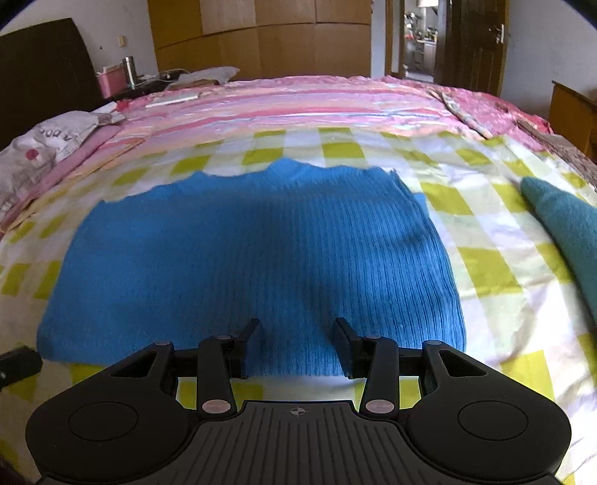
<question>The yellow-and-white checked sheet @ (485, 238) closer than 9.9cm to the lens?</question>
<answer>no</answer>
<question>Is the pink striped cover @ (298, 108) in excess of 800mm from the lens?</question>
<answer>no</answer>
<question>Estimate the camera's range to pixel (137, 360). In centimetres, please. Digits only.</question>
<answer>6.9</answer>
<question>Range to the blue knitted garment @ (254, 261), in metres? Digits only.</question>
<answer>0.201</answer>
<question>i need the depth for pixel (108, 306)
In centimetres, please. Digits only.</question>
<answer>18.6</answer>
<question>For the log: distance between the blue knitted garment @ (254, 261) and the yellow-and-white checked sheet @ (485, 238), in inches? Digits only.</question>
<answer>8.9</answer>
